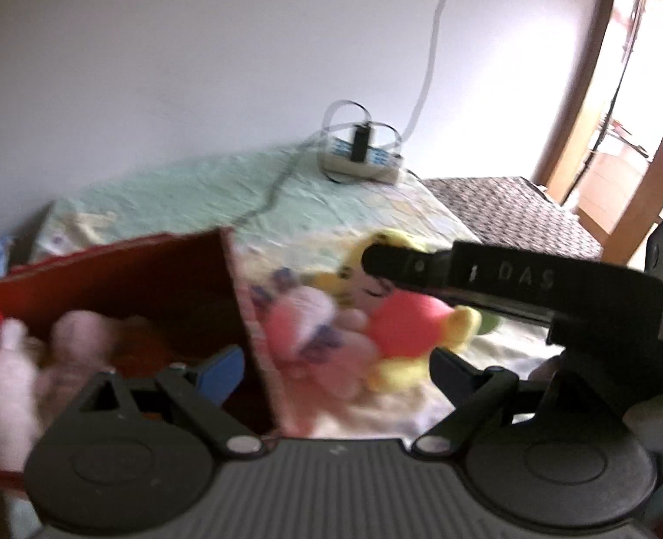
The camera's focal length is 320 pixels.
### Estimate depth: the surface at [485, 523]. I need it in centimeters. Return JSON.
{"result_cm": 3.5}

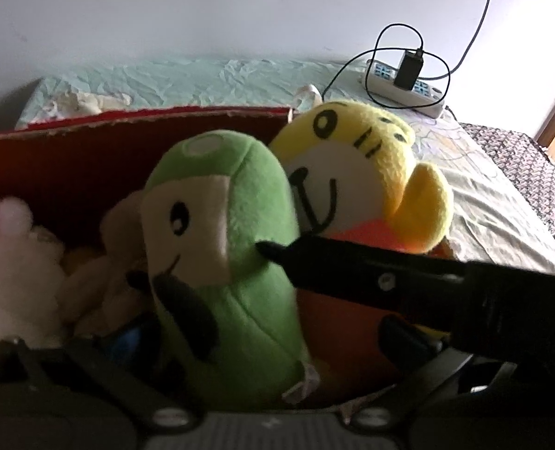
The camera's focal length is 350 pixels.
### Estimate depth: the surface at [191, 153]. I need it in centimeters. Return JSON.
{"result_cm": 14.1}

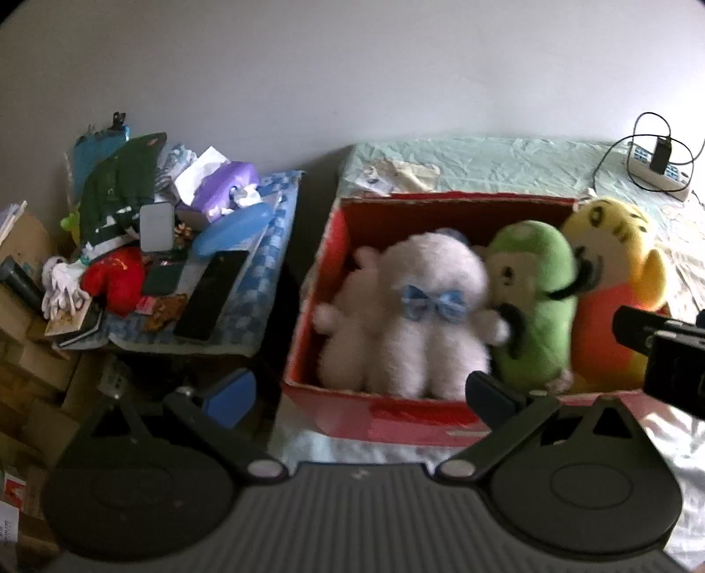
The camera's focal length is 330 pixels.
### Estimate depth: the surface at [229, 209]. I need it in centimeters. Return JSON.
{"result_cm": 52.9}

